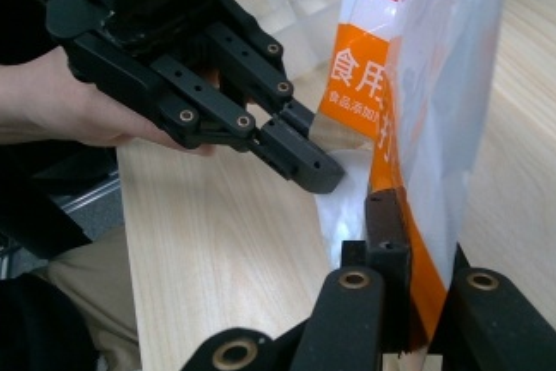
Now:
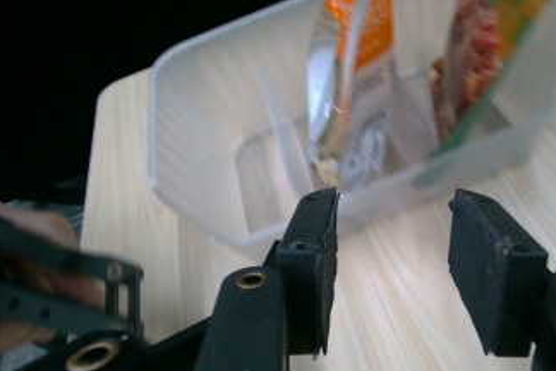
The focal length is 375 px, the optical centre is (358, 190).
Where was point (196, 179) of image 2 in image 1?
hidden
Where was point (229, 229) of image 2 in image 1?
hidden
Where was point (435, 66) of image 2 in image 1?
out of view
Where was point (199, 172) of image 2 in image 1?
hidden
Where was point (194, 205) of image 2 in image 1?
hidden
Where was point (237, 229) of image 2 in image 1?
hidden
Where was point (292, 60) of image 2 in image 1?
out of view
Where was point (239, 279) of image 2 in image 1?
on the gripper
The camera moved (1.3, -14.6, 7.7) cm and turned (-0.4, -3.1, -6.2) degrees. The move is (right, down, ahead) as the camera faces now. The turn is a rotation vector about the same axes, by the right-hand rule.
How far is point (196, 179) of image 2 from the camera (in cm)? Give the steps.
Match in image 1: hidden, so can't triangulate
Estimated depth ≈ 23.7 cm
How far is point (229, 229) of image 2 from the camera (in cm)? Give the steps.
Match in image 1: hidden, so can't triangulate
Estimated depth ≈ 27.0 cm
